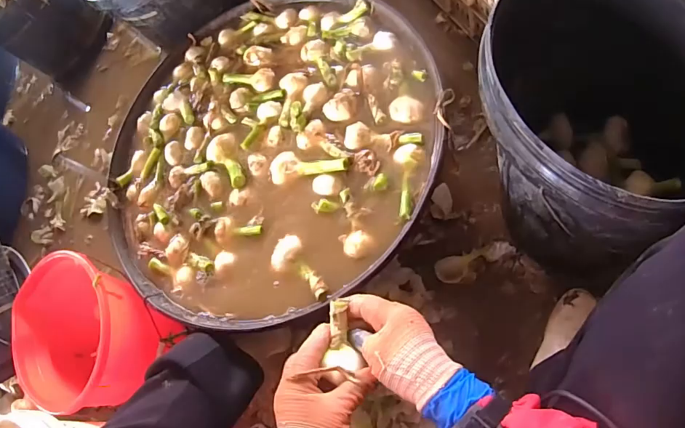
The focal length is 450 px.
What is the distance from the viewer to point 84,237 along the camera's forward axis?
0.98 meters

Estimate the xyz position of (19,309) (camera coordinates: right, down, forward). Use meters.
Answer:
(-0.578, 0.173, 0.645)

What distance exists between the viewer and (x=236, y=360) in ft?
2.00

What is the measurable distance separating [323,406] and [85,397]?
15.65 inches

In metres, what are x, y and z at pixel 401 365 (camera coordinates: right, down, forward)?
(0.051, 0.131, 0.374)

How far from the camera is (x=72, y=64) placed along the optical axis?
3.876 feet

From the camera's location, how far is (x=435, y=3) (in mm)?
889

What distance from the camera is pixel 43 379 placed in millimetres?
631

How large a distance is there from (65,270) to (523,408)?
71.6 centimetres

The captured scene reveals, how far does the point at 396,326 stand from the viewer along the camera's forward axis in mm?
395

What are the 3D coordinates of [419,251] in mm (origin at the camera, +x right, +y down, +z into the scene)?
(125, 60, 725)

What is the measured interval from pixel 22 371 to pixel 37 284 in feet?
0.53

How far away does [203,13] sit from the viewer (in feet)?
2.67

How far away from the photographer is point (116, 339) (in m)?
0.61

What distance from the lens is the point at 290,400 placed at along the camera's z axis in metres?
0.40
